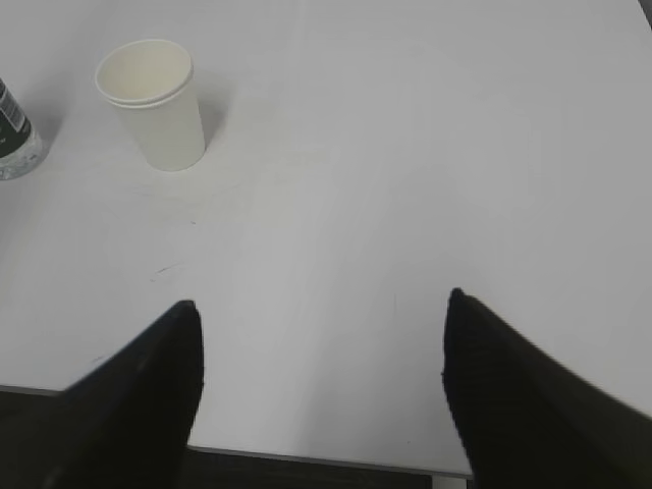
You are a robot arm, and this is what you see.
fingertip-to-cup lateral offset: 12 centimeters left
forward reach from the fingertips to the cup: 27 centimeters
